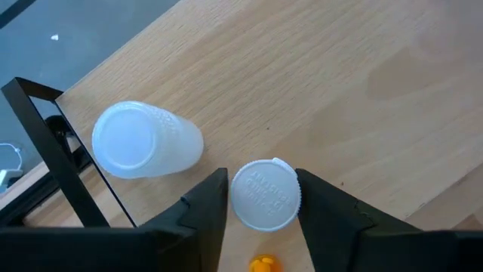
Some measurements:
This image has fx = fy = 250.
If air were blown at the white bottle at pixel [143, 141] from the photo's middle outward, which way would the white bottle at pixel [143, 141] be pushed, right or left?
left

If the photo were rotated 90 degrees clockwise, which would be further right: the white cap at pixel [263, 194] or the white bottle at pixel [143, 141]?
the white bottle

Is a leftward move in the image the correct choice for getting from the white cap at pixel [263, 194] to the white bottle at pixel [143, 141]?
yes

